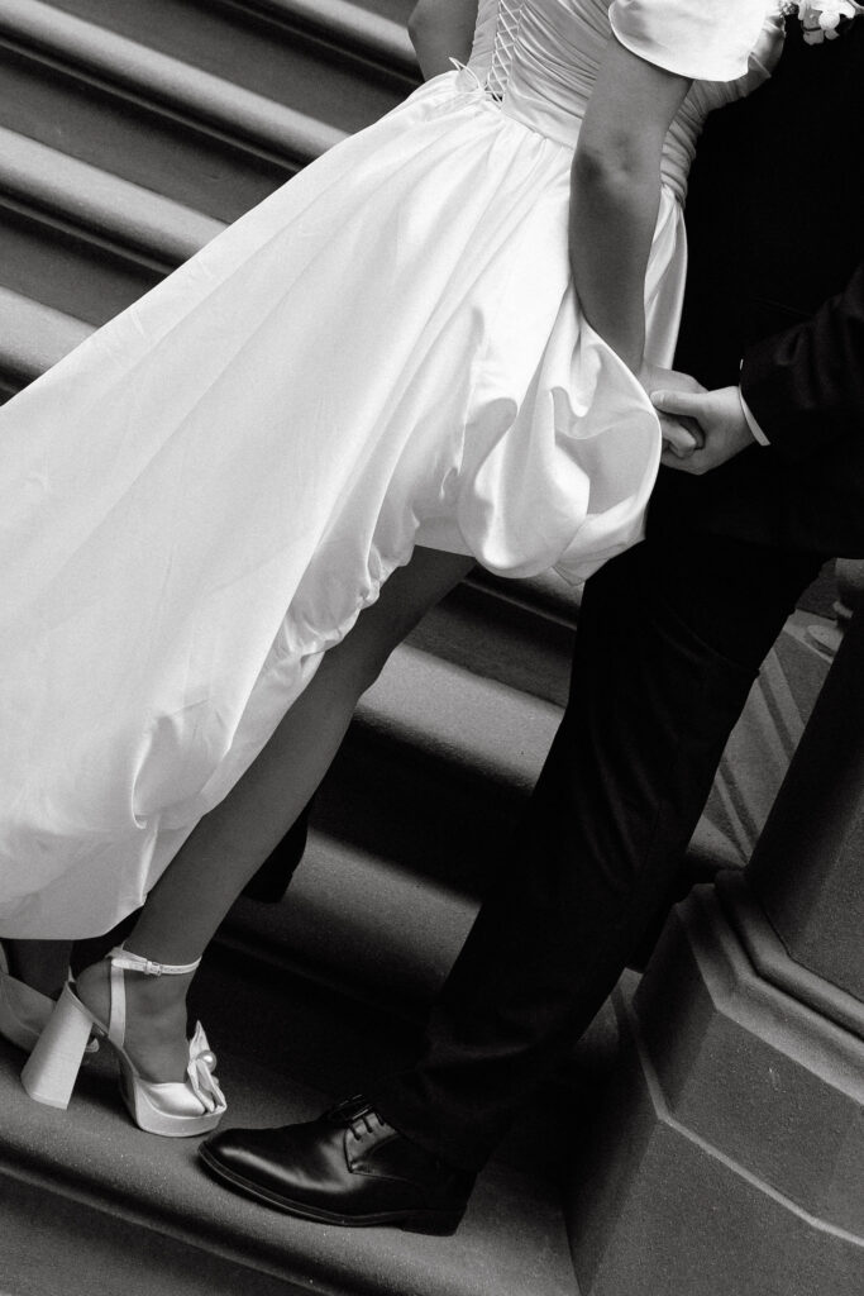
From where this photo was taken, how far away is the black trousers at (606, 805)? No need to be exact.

205 cm from the camera.

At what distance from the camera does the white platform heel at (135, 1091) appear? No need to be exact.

Roughly 207 cm from the viewpoint.

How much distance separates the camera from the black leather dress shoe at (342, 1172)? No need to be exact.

The camera is 206 cm from the black leather dress shoe at (342, 1172).

